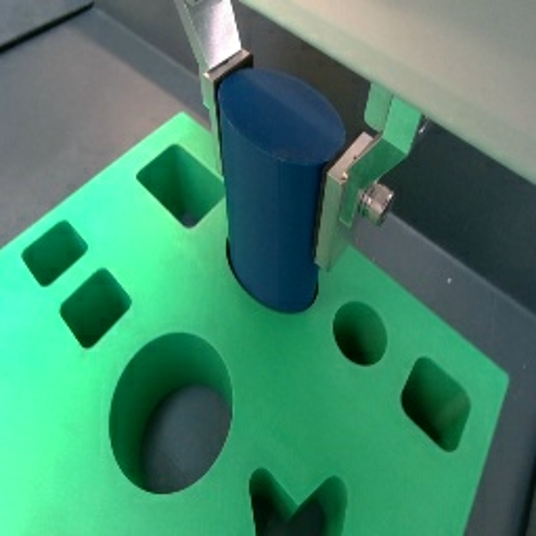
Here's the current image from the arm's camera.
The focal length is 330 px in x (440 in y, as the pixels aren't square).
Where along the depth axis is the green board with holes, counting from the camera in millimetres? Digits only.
148
